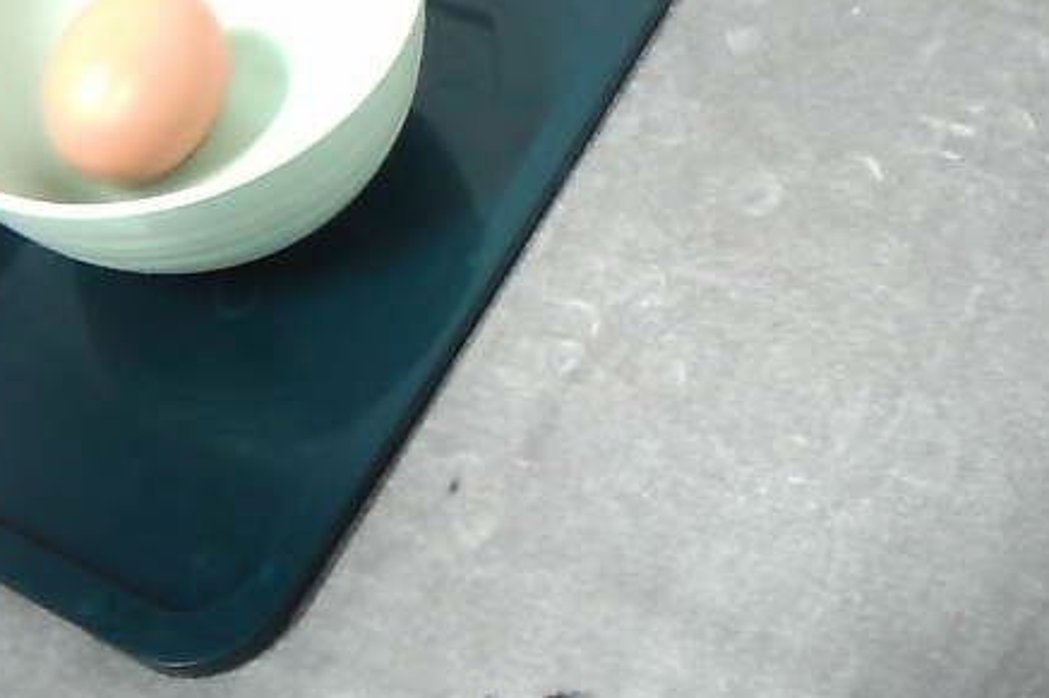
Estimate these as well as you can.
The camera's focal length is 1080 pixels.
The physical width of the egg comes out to 5.5 cm.
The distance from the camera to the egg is 28.0 cm.
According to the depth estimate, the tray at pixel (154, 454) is 27.6 cm from the camera.
